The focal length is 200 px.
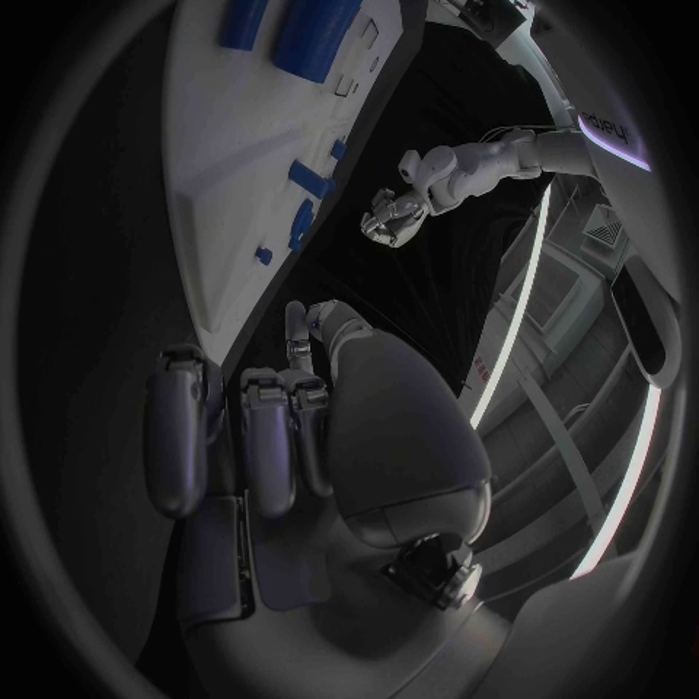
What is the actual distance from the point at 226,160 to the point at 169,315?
8.5 centimetres

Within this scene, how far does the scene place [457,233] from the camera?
0.92 m

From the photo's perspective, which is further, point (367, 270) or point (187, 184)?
point (367, 270)

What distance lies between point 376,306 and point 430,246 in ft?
1.27

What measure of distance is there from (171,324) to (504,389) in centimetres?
300.7

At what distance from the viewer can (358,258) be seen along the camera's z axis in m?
0.81

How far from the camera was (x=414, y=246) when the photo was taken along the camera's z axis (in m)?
0.87

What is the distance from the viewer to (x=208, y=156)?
0.07 metres

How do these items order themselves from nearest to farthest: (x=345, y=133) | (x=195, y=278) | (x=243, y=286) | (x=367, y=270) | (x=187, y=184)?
(x=187, y=184), (x=195, y=278), (x=243, y=286), (x=345, y=133), (x=367, y=270)

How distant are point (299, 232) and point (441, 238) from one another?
0.89 m

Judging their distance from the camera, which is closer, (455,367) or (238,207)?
(238,207)

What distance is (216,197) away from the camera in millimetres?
74

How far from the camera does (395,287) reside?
2.983 ft

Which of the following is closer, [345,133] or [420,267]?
[345,133]

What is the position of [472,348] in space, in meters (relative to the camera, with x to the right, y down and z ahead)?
(0.974, -0.004, 1.308)

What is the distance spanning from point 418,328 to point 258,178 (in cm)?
104.4

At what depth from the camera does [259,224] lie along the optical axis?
149 millimetres

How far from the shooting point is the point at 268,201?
14.1 cm

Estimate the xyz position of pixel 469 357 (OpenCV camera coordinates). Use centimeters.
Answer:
(95.5, 4.9, 132.0)

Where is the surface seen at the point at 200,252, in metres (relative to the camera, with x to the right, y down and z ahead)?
(-0.076, -0.041, 0.083)

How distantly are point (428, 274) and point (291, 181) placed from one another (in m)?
0.94

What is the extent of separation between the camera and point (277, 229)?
0.21 meters

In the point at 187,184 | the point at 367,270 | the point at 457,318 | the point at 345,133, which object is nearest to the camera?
the point at 187,184
